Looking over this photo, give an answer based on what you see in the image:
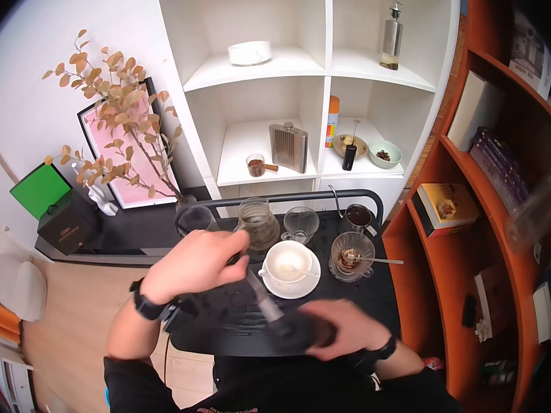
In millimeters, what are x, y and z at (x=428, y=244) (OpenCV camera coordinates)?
(556, 129, 611)

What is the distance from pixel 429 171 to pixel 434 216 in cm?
16.2

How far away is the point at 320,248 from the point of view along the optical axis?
56.2 cm

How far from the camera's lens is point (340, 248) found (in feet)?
1.548

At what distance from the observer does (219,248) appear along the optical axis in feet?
0.796

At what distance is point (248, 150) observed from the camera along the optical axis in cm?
83.0

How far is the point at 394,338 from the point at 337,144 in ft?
2.142

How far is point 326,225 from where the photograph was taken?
0.610 metres

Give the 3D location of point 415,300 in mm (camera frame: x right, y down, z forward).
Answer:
(685, 443, 789)

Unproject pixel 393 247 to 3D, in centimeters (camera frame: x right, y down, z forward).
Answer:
(56.9, 18.8, 88.8)

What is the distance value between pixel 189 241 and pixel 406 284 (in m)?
0.957

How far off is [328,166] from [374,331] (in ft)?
1.883

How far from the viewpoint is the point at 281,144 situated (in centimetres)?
64.7

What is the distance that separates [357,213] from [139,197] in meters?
1.277

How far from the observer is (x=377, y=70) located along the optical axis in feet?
1.488

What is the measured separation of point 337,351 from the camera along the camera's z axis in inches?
9.16

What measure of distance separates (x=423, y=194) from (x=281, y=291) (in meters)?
0.612

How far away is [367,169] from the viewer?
706mm
